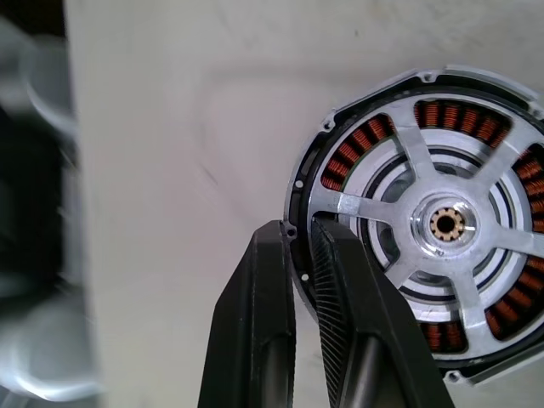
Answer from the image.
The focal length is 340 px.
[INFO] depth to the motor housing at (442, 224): 92 millimeters
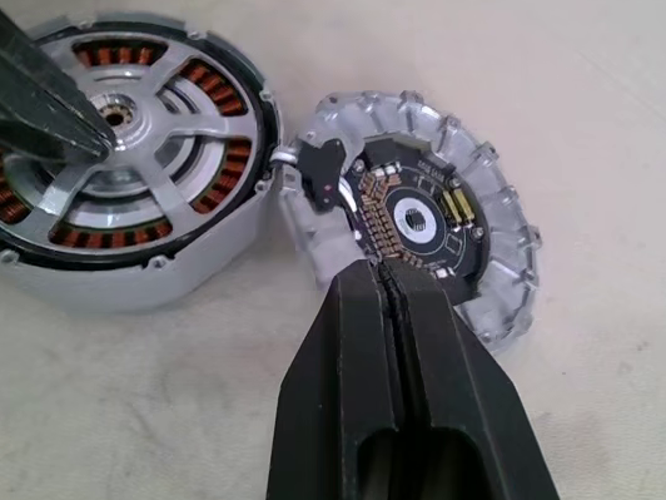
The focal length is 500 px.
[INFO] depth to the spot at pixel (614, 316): 176 millimeters
